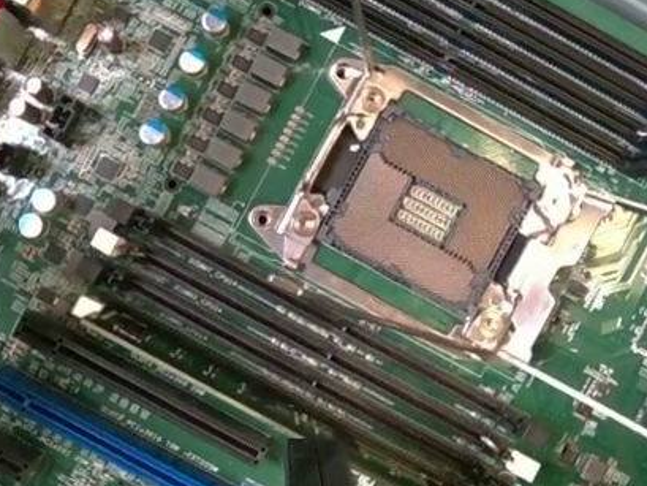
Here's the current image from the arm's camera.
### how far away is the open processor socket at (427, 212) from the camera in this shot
21.3 cm

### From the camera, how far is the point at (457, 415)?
21.3 cm

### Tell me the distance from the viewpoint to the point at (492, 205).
21.4 cm

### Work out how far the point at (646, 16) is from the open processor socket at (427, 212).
9.7 cm

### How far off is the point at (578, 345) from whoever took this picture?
22.0 cm

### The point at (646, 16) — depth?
21.3 cm

